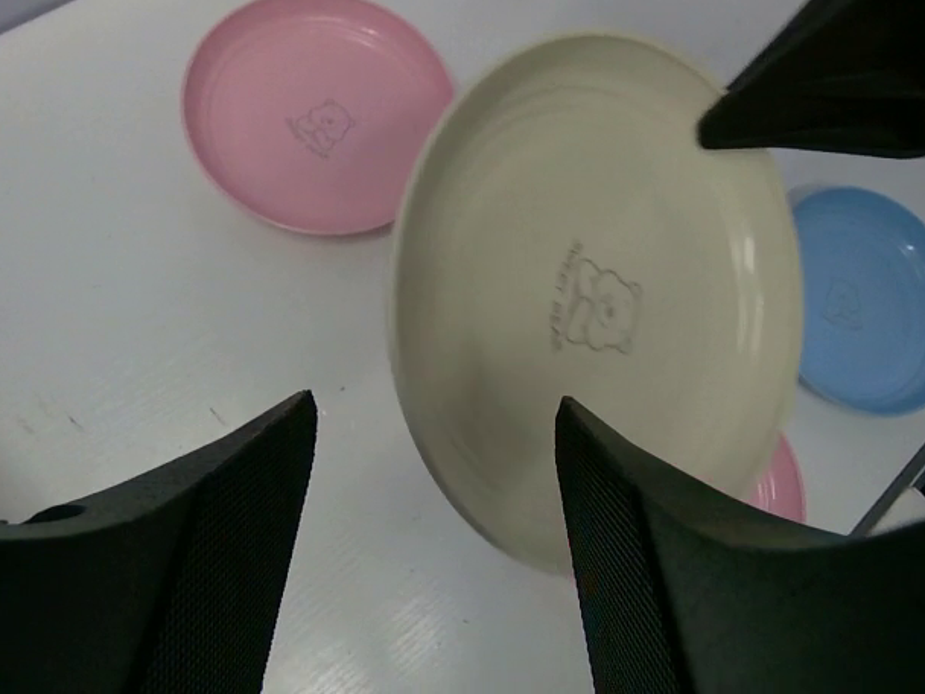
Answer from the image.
Operator: Is the pink plate near (317, 93) positioned to the left of the end effector? True or false?
Robot: True
Operator: As pictured, are the gripper fingers to the right or the left of the cream plate near (601, 261)?
Robot: Left
Operator: Does moving the cream plate near (601, 261) to where the pink plate near (317, 93) is mean moving it farther from the camera or closer to the camera?
Robot: Farther
Operator: quick one: in the image, would the pink plate near (317, 93) go down or up to get to the cream plate near (601, 261)?
Robot: Down
